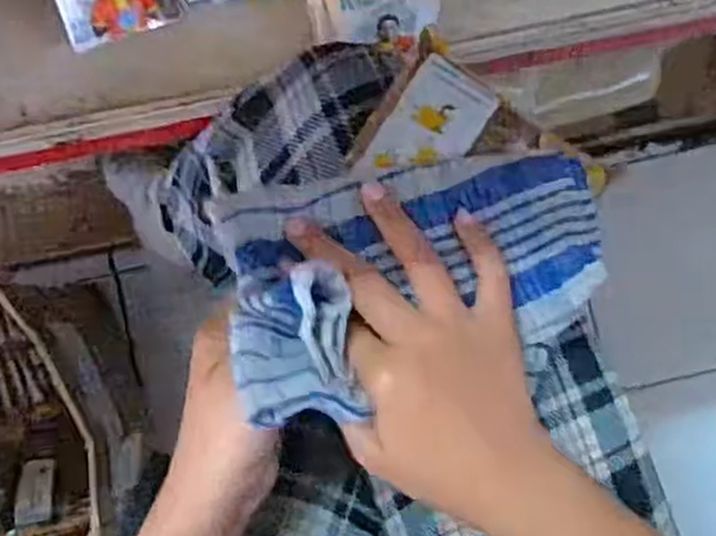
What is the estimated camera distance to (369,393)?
14.62 inches

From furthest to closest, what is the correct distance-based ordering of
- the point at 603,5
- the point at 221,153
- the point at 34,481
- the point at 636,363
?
the point at 636,363, the point at 34,481, the point at 603,5, the point at 221,153

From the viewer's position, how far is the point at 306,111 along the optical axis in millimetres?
464

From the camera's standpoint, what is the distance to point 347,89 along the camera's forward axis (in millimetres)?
456

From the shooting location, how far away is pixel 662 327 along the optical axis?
1.29 metres

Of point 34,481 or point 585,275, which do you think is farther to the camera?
point 34,481

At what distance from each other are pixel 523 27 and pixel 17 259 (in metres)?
0.69

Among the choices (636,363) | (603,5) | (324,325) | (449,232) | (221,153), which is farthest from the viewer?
(636,363)

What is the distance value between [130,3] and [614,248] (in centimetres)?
94.2

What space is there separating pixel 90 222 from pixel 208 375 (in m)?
0.71

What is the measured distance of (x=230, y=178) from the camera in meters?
0.52

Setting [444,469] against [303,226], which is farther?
[303,226]

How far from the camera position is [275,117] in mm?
479

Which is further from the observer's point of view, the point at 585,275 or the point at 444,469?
the point at 585,275

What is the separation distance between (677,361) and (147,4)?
100.9 cm

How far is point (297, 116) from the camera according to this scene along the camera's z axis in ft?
1.53

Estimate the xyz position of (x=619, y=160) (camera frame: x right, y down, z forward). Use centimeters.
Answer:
(36.6, -15.1, 114.1)

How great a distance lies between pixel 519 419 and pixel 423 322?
65 millimetres

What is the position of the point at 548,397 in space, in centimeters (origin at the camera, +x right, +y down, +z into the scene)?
(10.2, 6.9, 43.8)

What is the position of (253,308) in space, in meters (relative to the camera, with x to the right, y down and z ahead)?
(-0.048, 0.019, 0.383)

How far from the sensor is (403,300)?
0.38 m

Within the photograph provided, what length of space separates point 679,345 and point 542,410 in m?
0.93

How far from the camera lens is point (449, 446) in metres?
0.37
